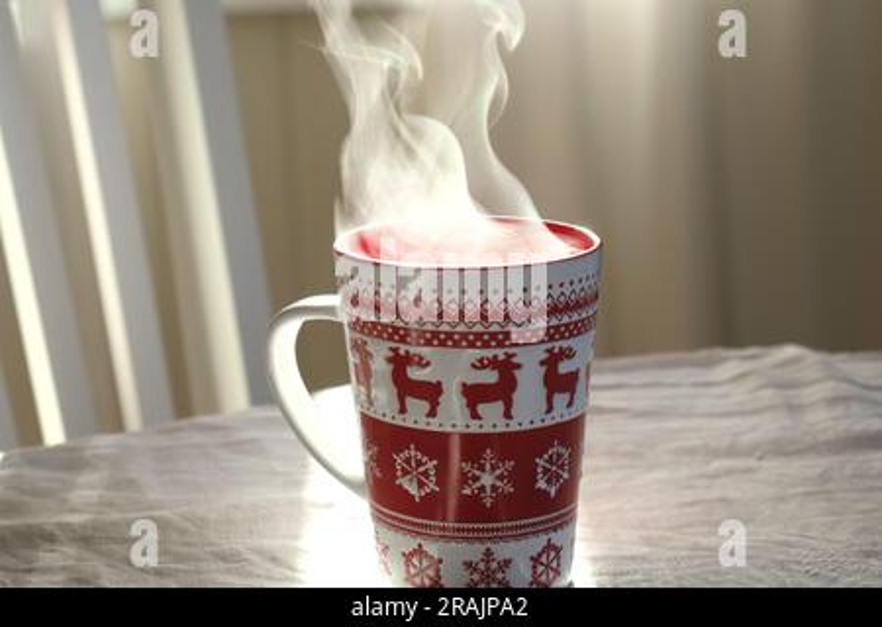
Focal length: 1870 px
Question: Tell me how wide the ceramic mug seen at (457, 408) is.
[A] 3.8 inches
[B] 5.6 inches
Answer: A

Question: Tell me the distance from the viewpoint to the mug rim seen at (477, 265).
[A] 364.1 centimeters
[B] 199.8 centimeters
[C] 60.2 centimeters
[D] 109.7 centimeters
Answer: C

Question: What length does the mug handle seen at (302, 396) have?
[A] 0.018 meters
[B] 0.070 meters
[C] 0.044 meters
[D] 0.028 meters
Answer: B

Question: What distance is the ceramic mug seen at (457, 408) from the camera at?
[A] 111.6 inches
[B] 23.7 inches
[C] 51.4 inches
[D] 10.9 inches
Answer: B

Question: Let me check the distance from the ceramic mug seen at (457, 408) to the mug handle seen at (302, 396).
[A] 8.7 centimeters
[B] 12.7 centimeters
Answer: A

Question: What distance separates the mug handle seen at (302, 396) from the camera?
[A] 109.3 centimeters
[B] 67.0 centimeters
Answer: B

